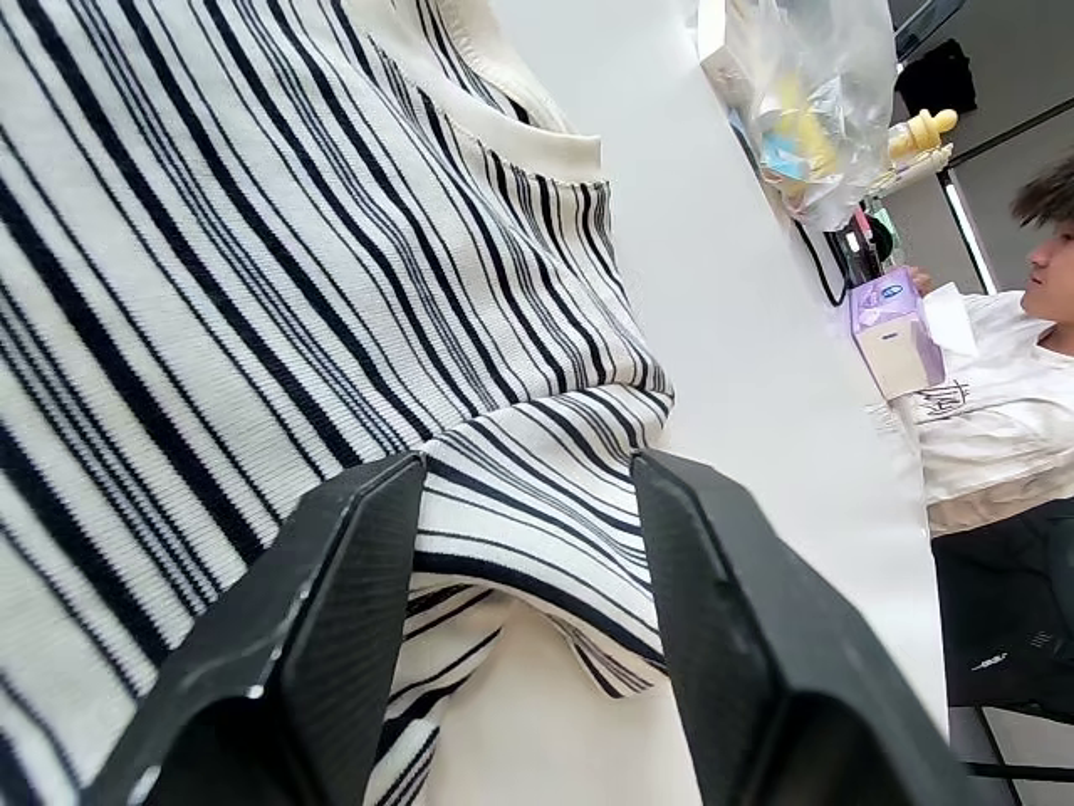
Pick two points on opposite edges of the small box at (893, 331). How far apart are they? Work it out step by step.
Physical size: about 14.5 cm
Opposite edges: (874, 281), (916, 389)
Size in the image = sqrt((916 - 874)^2 + (389 - 281)^2) = 116 px
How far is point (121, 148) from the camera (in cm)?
9.3
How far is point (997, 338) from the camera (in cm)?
81.2
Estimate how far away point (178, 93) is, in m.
0.10
